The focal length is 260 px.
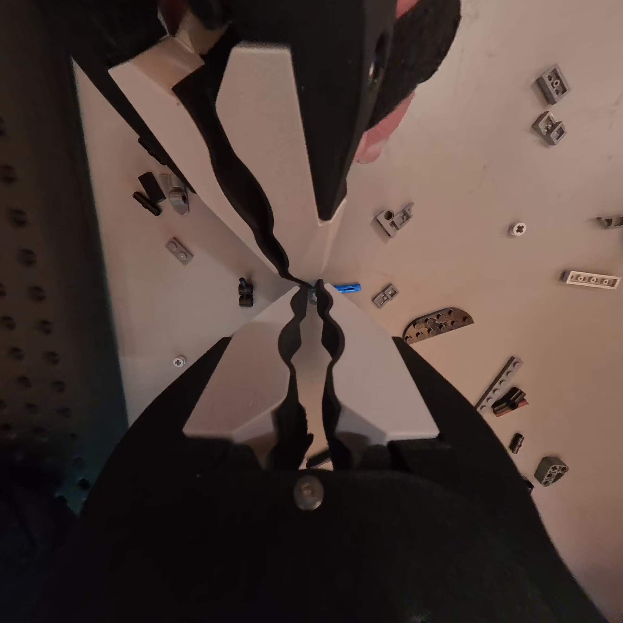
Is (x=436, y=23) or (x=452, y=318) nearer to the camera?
(x=436, y=23)

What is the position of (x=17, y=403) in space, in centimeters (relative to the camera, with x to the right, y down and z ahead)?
(-20.5, 6.4, 18.2)

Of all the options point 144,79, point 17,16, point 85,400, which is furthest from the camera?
point 85,400

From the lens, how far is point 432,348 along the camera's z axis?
0.187m

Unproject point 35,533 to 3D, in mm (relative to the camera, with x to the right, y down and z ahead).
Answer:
(-171, 138, 162)

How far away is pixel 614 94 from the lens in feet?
0.455

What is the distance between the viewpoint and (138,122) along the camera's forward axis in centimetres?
8.4

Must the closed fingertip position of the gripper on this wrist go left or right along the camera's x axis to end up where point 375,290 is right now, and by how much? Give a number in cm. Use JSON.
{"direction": "right", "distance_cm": 4.2}

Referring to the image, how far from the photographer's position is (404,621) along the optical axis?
0.119ft

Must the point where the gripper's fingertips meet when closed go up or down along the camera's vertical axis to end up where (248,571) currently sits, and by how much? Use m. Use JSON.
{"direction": "down", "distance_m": 0.055}

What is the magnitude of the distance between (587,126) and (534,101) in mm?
34

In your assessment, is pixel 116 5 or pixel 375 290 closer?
pixel 116 5

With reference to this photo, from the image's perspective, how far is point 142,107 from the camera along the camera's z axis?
0.077 meters

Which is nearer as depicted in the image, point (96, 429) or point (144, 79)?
point (144, 79)

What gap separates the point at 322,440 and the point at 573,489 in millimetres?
219

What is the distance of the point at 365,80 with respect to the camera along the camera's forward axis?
0.153ft

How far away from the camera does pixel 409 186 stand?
0.155 meters

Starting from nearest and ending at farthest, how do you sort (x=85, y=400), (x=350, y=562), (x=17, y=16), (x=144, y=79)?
(x=350, y=562) < (x=144, y=79) < (x=17, y=16) < (x=85, y=400)

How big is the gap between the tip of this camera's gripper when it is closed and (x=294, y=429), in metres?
0.119

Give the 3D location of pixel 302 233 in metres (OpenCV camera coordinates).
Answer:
(-0.003, -0.027, 0.090)

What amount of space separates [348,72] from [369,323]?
7.5cm

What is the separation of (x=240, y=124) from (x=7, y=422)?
0.876ft

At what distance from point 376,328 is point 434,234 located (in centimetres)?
9.9

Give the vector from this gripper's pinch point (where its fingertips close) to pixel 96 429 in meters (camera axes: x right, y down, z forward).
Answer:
(-0.158, 0.102, 0.039)

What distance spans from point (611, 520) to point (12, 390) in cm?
49.4

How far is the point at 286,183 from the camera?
0.074m

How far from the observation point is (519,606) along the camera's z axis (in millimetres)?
38
